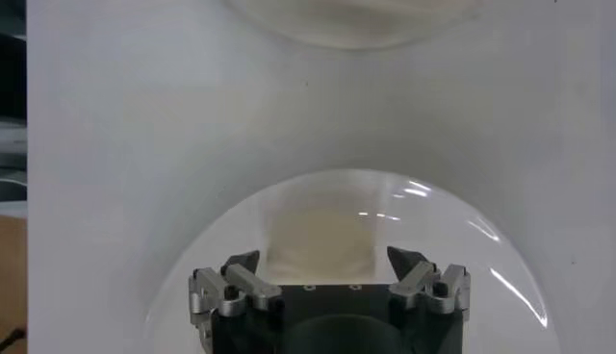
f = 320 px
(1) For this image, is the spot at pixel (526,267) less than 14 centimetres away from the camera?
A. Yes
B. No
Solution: B
